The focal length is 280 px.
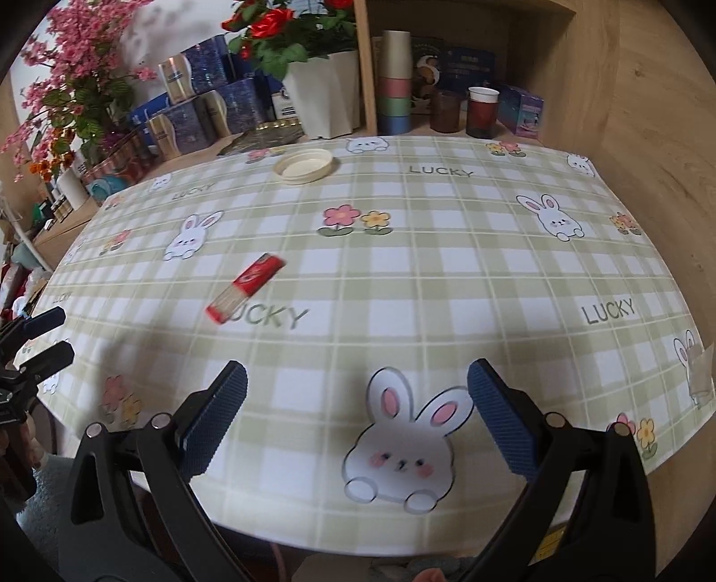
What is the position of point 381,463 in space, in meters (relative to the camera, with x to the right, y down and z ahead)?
(0.015, 0.110, 0.147)

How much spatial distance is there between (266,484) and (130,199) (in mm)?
663

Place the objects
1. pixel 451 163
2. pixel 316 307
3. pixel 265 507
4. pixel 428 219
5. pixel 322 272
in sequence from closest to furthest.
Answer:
1. pixel 265 507
2. pixel 316 307
3. pixel 322 272
4. pixel 428 219
5. pixel 451 163

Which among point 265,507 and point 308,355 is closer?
point 265,507

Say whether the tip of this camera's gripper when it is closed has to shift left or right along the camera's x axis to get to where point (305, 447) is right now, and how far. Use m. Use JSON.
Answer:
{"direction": "left", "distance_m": 0.036}

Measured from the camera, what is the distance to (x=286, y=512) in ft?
0.419

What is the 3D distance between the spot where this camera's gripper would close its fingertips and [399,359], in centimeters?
7.1

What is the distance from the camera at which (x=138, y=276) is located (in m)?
0.279

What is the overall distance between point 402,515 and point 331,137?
61.3cm

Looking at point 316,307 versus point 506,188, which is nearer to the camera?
point 316,307

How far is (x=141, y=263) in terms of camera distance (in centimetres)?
29.6

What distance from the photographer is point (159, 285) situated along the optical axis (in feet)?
0.865

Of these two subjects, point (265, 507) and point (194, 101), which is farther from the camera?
point (194, 101)

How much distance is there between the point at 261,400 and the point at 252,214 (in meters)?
0.235

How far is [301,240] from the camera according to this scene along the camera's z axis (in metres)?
0.282

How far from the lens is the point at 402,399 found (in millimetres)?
173

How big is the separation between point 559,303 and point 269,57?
54.4 cm

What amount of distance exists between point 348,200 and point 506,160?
28.7cm

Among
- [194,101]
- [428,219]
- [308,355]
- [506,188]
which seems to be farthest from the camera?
[194,101]

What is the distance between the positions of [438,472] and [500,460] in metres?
0.042

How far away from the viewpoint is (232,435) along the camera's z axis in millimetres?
162

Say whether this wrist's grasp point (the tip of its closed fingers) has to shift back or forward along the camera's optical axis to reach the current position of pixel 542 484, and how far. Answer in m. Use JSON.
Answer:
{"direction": "back", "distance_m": 0.088}

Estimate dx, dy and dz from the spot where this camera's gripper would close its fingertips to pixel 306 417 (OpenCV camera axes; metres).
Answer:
(-0.036, 0.052, 0.041)

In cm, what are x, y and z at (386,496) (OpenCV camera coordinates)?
(1.7, 12.9, 13.3)

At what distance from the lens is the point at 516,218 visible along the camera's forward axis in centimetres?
28.0

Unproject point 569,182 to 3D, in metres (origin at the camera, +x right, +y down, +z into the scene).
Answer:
(0.355, -0.175, 0.338)

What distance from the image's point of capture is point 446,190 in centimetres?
32.0
